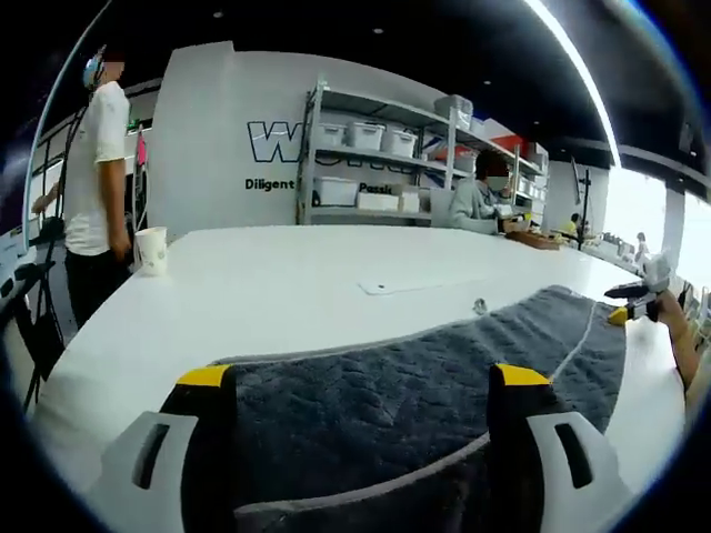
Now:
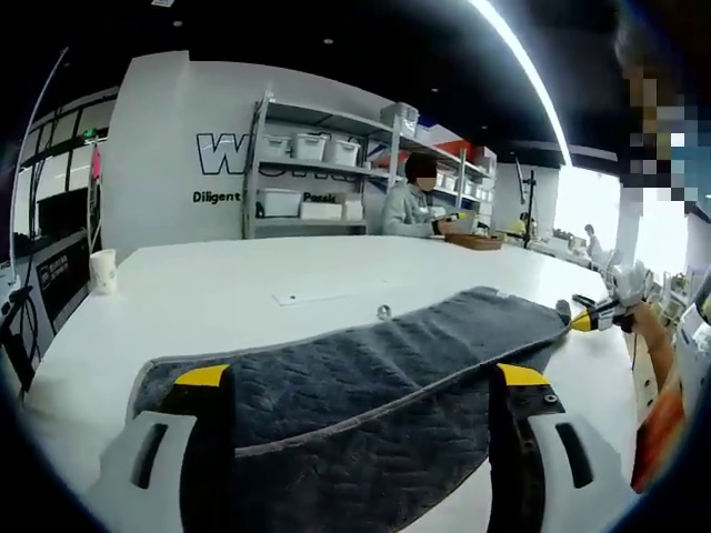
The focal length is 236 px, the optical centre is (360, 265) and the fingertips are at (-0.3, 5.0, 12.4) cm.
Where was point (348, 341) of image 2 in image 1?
[458, 337]
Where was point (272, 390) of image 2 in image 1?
[388, 399]
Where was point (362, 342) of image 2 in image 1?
[474, 339]
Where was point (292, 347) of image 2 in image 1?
[398, 344]
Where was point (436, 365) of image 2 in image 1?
[543, 365]
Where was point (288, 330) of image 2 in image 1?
[386, 323]
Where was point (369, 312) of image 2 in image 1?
[466, 306]
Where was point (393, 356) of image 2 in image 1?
[504, 355]
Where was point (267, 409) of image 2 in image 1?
[386, 424]
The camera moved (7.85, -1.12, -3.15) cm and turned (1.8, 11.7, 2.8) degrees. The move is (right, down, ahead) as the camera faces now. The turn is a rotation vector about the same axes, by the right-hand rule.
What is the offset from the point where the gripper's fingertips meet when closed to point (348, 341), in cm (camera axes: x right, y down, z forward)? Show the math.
In image 1: (458, 337)
Lens distortion: too large to triangulate
Depth by eye ≈ 29.0 cm
Right of the camera ≈ -1.5 cm
Down from the camera ≈ 9.6 cm
From the fingertips = (right, down, depth) - fingertips = (-1.5, 9.6, 29.0) - (-0.3, 5.0, 12.4) = (-1.2, 4.6, 16.6) cm
Would closing now pinch that exact spot? no
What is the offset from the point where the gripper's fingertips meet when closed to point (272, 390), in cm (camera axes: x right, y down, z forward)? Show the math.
In image 1: (388, 399)
Lens distortion: too large to triangulate
Depth by eye ≈ 19.3 cm
Right of the camera ≈ -8.4 cm
Down from the camera ≈ 12.0 cm
From the fingertips = (right, down, depth) - fingertips = (-8.4, 12.0, 19.3) - (-0.3, 5.0, 12.4) = (-8.1, 7.0, 6.9) cm
Would closing now pinch that exact spot? no
